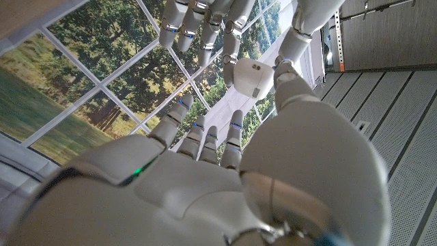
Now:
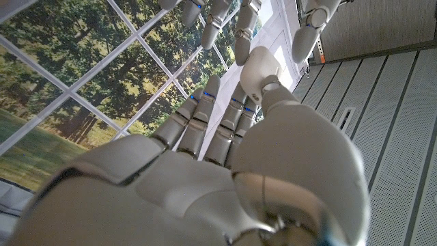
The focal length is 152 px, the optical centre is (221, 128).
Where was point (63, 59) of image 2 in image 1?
[98, 56]
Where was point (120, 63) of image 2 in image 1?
[145, 62]
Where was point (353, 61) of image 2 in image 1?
[375, 73]
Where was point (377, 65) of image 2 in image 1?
[401, 79]
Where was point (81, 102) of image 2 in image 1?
[109, 95]
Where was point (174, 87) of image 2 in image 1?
[191, 87]
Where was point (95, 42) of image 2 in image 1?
[126, 42]
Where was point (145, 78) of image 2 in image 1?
[165, 78]
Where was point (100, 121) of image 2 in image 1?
[123, 113]
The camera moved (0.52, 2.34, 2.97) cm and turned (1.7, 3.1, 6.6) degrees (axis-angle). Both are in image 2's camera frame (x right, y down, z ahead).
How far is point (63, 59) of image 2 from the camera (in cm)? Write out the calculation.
Match in image 1: (98, 56)
Lens distortion: small, but non-square pixels can throw off triangulation
Depth: about 32.1 cm
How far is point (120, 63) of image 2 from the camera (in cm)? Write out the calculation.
Match in image 1: (145, 62)
Lens distortion: small, but non-square pixels can throw off triangulation
Depth: about 38.1 cm
